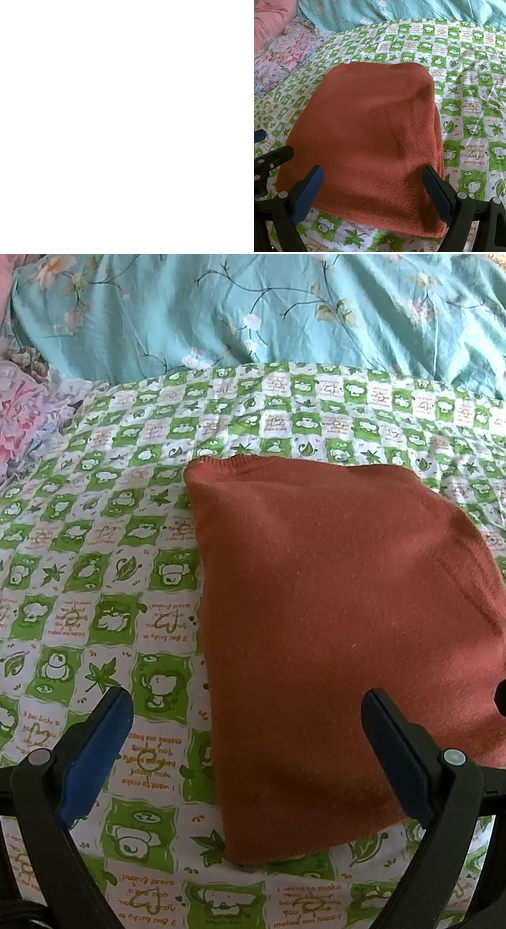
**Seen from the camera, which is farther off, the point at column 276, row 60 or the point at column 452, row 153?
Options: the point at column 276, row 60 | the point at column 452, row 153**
the point at column 276, row 60

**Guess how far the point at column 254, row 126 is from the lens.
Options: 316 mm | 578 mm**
316 mm

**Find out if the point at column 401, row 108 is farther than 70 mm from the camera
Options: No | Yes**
Yes

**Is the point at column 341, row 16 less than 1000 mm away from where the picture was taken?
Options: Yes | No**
Yes

